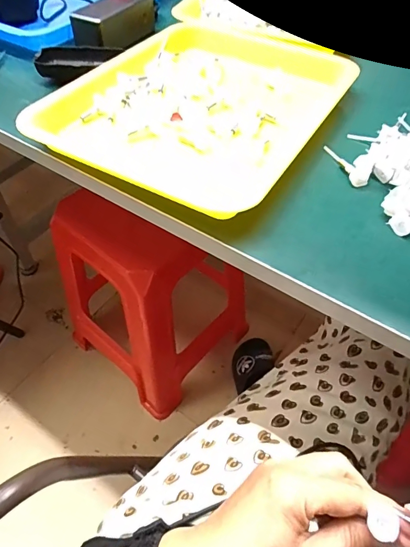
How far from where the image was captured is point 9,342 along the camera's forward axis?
1091 millimetres

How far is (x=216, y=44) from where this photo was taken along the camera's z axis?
1.753 ft

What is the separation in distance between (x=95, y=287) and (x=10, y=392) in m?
0.337

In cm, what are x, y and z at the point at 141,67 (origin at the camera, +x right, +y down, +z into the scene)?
(-7.7, -25.1, 48.3)

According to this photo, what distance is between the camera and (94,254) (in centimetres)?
70.7

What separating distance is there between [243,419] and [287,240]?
0.220m

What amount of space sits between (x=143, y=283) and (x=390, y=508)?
492 millimetres

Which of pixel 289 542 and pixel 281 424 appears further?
pixel 281 424

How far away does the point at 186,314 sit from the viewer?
103.5 cm

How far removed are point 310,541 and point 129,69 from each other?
48.9cm

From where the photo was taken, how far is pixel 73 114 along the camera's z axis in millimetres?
422

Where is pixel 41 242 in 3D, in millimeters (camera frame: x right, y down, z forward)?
(-512, -98, 1241)

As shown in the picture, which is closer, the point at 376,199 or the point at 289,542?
the point at 289,542

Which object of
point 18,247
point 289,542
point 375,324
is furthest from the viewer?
point 18,247

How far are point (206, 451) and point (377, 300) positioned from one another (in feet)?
0.793

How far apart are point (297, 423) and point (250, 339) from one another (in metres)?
0.654

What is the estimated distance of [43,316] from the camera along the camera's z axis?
1.151m

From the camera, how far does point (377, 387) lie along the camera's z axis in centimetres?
47.4

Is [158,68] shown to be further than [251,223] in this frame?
Yes

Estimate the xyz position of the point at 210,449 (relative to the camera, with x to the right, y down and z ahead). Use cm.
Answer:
(0.6, 18.5, 41.6)

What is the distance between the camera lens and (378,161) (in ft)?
1.255

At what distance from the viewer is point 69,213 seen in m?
0.738

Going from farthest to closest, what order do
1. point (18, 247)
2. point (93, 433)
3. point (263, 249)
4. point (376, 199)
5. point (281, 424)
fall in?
point (18, 247)
point (93, 433)
point (281, 424)
point (376, 199)
point (263, 249)
